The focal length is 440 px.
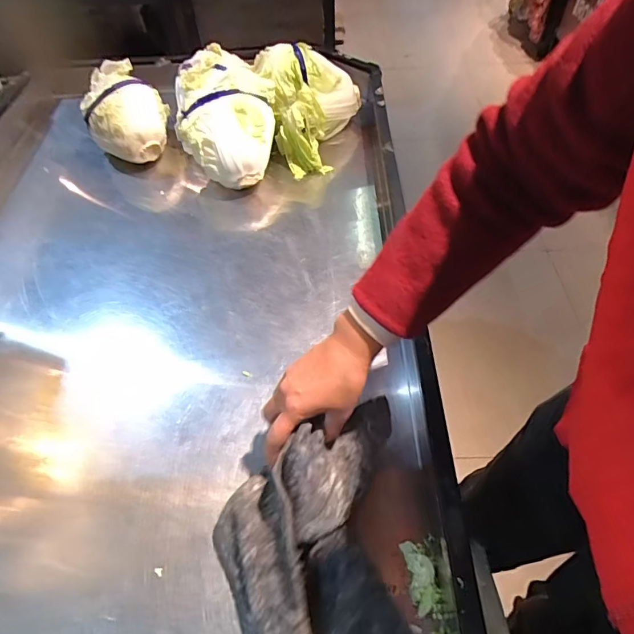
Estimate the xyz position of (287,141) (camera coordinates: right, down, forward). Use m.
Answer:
(-0.057, -0.333, 0.840)

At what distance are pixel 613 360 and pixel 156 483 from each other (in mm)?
461

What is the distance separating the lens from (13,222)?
2.688ft

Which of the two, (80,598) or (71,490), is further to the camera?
(71,490)

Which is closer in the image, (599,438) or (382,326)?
(599,438)

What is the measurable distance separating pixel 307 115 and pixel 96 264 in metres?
0.46

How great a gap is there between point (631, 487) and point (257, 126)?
75.7cm

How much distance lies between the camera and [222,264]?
2.334ft

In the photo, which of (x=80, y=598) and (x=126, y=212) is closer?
(x=80, y=598)

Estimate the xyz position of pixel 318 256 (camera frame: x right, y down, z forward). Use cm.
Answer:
(0.3, -9.7, 71.3)

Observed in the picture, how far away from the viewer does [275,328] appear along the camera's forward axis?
62.8cm

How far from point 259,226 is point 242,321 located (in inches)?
11.61

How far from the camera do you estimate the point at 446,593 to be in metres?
0.42

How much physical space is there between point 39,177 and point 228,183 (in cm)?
43.0

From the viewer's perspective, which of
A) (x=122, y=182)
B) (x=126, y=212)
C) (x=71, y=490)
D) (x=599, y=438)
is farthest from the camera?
(x=122, y=182)

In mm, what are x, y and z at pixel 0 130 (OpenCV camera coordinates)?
(-635, -375, 888)

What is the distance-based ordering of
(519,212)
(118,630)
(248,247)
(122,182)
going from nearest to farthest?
(519,212)
(118,630)
(248,247)
(122,182)

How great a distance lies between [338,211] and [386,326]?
0.46m

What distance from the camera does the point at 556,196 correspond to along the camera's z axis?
0.32 m

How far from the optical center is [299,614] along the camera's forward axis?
0.36 metres

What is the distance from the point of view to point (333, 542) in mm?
394

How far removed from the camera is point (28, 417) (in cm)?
59.7

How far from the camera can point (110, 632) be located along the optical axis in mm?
415
